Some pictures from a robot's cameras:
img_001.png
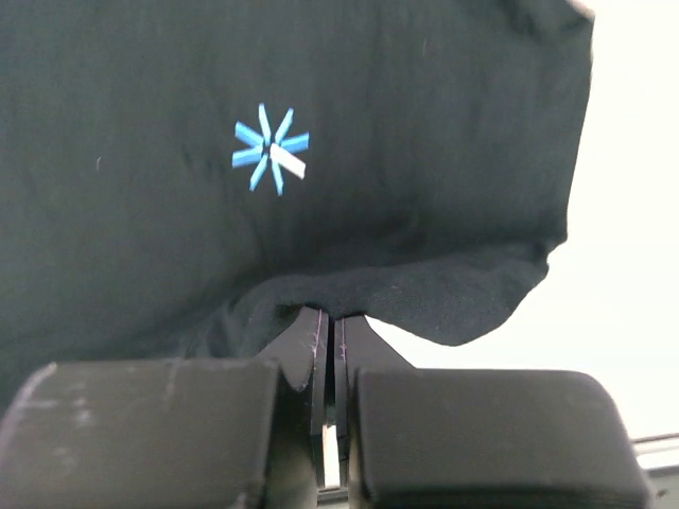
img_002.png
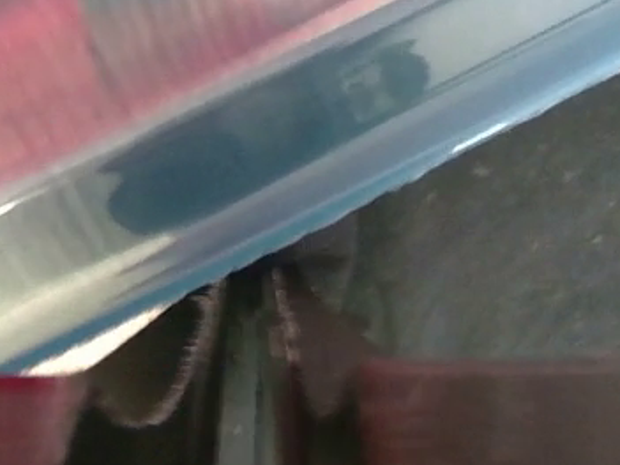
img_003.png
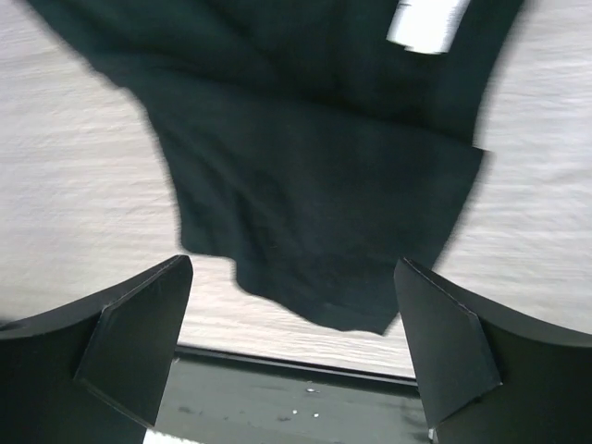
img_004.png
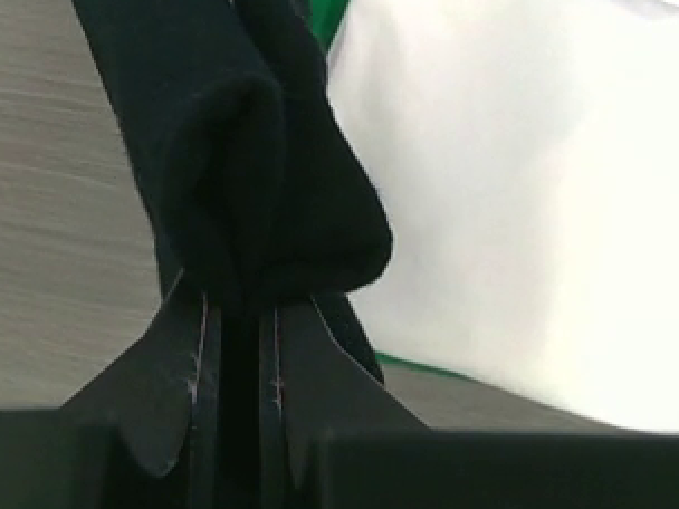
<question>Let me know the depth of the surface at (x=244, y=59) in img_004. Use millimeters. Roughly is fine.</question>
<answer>132 mm</answer>
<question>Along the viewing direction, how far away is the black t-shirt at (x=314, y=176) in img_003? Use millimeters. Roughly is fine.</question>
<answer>213 mm</answer>
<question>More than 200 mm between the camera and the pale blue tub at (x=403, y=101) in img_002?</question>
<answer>No</answer>
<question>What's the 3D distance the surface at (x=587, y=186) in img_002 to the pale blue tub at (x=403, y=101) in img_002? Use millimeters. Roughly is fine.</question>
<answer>60 mm</answer>
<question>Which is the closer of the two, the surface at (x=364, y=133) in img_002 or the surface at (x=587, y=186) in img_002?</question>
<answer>The surface at (x=364, y=133) in img_002</answer>
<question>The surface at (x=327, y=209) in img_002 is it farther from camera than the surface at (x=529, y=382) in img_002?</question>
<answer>Yes</answer>
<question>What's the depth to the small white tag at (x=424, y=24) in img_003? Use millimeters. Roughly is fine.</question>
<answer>170 mm</answer>
